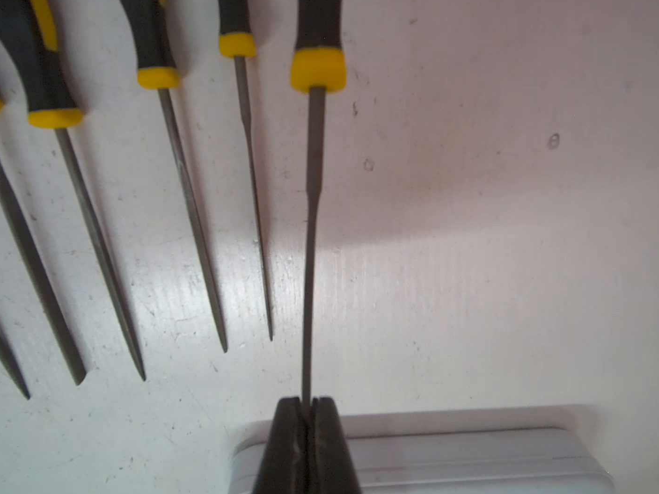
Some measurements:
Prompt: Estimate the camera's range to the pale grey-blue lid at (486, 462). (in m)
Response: 0.17 metres

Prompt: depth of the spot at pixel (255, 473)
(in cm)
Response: 16 centimetres

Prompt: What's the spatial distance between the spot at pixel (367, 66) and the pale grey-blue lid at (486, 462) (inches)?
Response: 7 inches

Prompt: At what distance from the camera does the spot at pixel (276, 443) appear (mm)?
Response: 74 millimetres

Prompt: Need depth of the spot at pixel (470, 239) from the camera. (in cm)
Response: 15 centimetres

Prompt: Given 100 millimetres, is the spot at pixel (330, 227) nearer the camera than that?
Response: no

